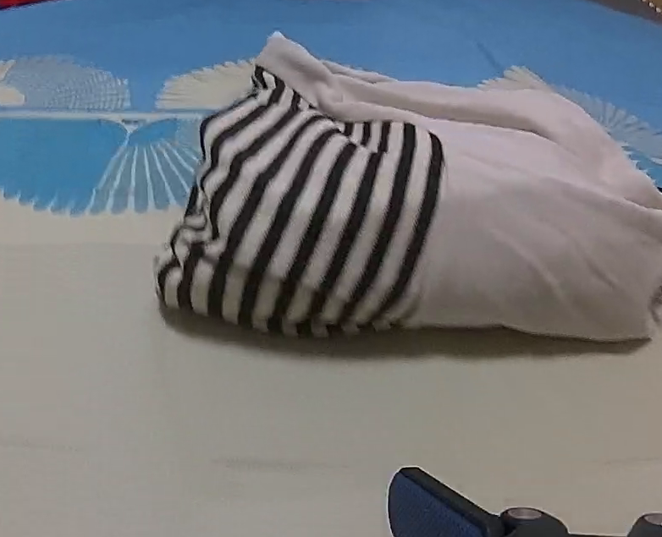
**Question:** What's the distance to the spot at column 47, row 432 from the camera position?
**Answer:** It's 25.6 centimeters away.

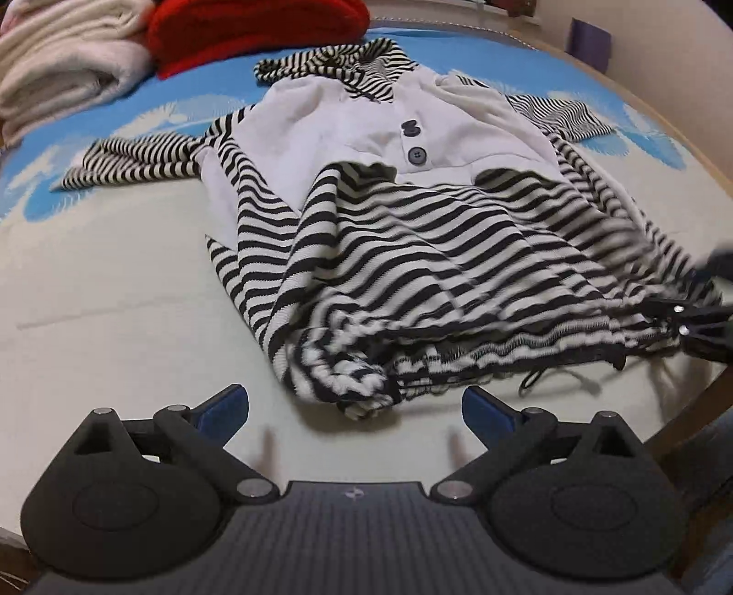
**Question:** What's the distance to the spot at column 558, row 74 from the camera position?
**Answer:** It's 72.5 centimeters away.

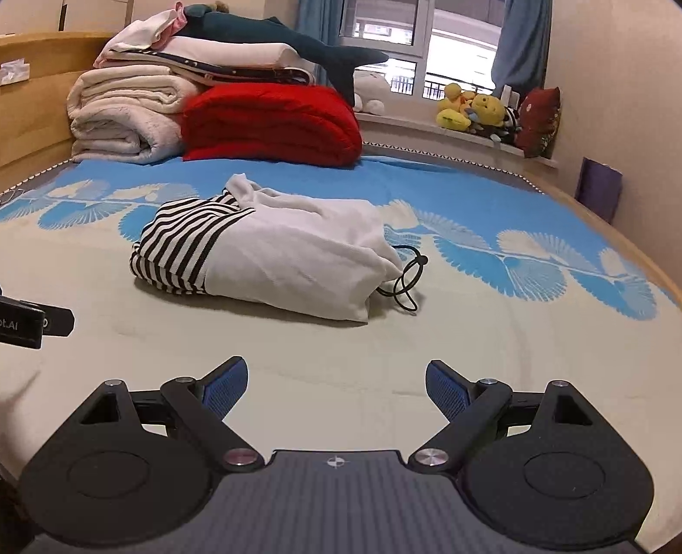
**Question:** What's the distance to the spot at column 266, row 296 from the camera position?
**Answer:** It's 30.6 centimeters away.

